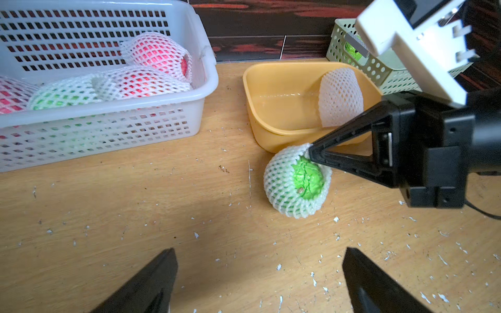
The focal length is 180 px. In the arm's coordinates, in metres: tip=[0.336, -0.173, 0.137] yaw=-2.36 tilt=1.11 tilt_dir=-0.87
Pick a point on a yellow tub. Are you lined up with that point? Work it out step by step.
Yellow tub: at (282, 85)
Spot straight below the gripper: (241, 277)
Offset right in the picture ~ 0.067 m
Offset up in the picture ~ 0.301 m
Picture right, in the arm's axes = (cos(yaw), sin(yaw)) = (cos(-2.36), sin(-2.36)) = (-0.710, -0.704)
Picture up, in the arm's axes = (-sin(yaw), cos(yaw)) = (0.704, -0.710)
Move = offset right * picture right + offset up * picture up = 0.067 * (-0.710, -0.704) + 0.301 * (0.704, -0.710) = (0.164, -0.261) m
Target = tip + move = (0.336, -0.173) + (0.164, -0.261) = (0.500, -0.434) m
Length of the move = sqrt(0.164**2 + (-0.261)**2) = 0.308 m
Lined up (within 0.02 m)? 0.308 >= 0.02, so no
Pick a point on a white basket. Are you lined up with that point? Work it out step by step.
White basket: at (61, 39)
Spot straight below the gripper: (241, 277)
Offset right in the picture ~ -0.318 m
Offset up in the picture ~ 0.310 m
Picture right, in the arm's axes = (cos(yaw), sin(yaw)) = (cos(-2.36), sin(-2.36)) = (-0.710, -0.704)
Picture up, in the arm's axes = (-sin(yaw), cos(yaw)) = (0.704, -0.710)
Move = offset right * picture right + offset up * picture up = -0.318 * (-0.710, -0.704) + 0.310 * (0.704, -0.710) = (0.444, 0.004) m
Target = tip + move = (0.336, -0.173) + (0.444, 0.004) = (0.780, -0.169) m
Length of the move = sqrt(0.444**2 + 0.004**2) = 0.444 m
Lined up (within 0.02 m)? 0.444 >= 0.02, so no
